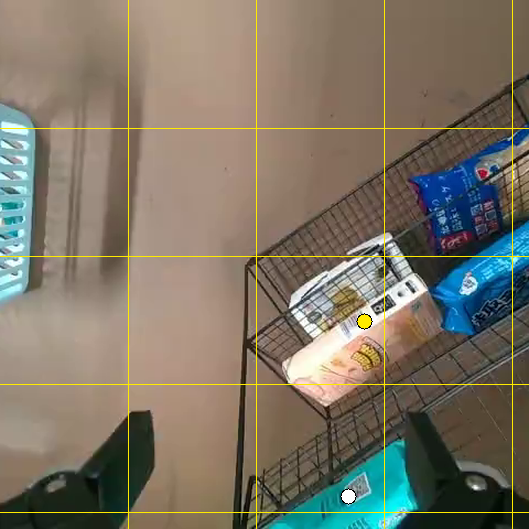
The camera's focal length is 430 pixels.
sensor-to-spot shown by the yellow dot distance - 0.391 meters
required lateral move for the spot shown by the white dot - right
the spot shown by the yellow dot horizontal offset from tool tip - 0.061 meters to the right
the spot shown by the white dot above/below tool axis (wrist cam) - 0.079 meters down
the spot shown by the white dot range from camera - 0.231 meters
